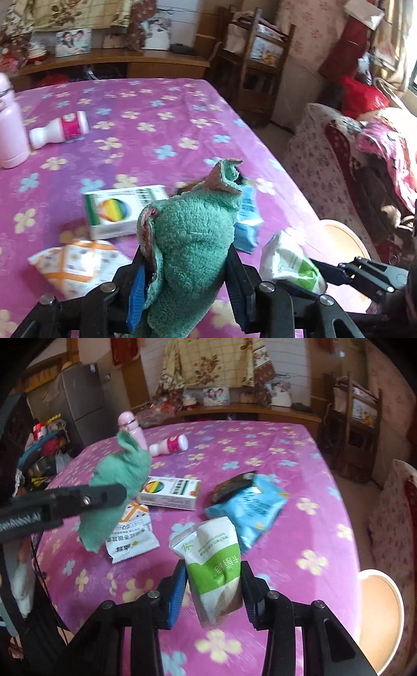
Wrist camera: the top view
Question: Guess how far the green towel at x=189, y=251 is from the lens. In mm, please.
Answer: 92 mm

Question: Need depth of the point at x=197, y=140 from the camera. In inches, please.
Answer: 16.7 in

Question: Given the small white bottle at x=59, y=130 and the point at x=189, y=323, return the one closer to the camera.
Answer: the point at x=189, y=323

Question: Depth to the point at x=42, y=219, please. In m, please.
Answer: 0.201 m

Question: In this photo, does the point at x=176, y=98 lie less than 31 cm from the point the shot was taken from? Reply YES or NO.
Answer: NO

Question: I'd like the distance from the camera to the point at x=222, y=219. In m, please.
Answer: 0.104 m

